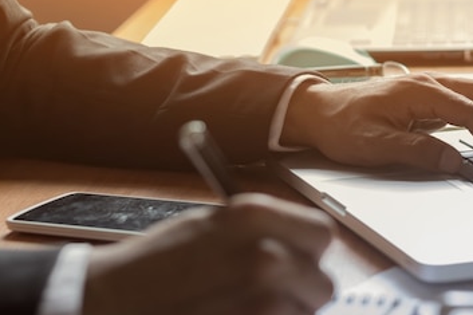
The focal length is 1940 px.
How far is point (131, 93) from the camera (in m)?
1.45
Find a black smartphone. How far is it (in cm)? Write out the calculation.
Pixel: (98, 216)
Edge pixels: (7, 221), (216, 205)
Size in pixels = sqrt((216 - 7)^2 + (221 - 205)^2) = 210 px
Actual size ≈ 13.4 cm
Distance from the camera = focal length * actual size / size in pixels = 1940 * 13.4 / 210 = 123.8 cm
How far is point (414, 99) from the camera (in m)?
1.39
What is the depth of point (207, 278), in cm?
96.9
